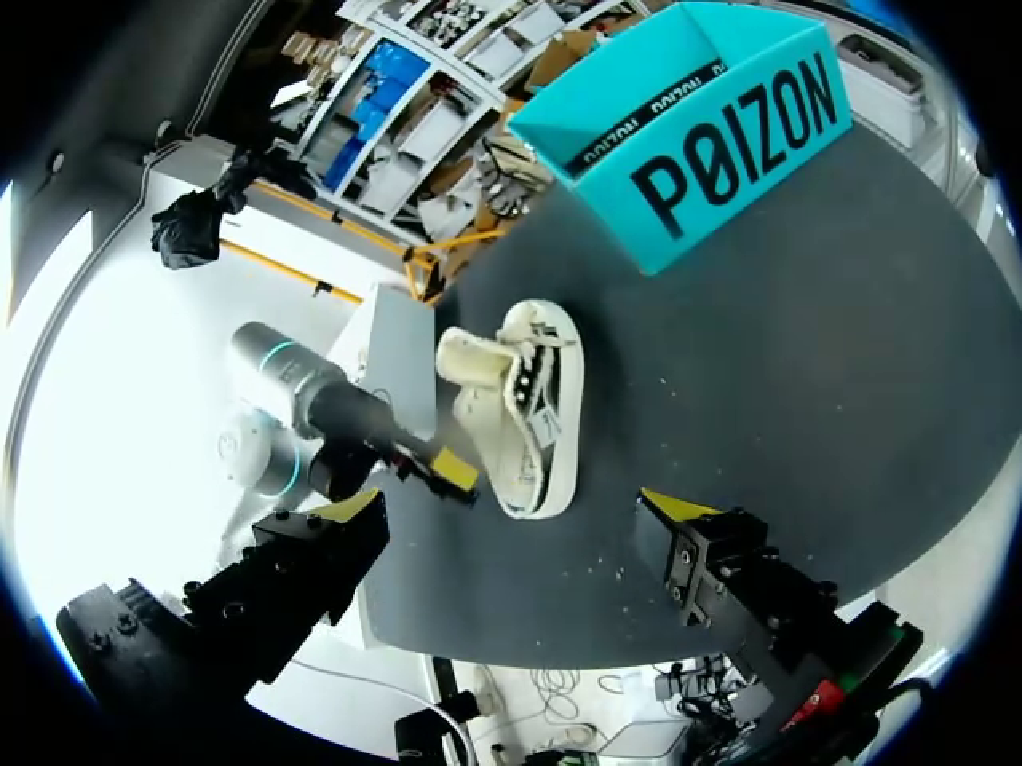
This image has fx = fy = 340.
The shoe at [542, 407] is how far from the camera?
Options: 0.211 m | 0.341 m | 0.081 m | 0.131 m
0.341 m
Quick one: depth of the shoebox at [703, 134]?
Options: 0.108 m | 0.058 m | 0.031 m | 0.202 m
0.202 m
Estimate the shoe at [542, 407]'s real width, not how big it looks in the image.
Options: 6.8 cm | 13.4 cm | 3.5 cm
13.4 cm
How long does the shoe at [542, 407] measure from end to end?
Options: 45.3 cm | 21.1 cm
21.1 cm
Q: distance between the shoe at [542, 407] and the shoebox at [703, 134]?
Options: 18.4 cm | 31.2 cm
31.2 cm
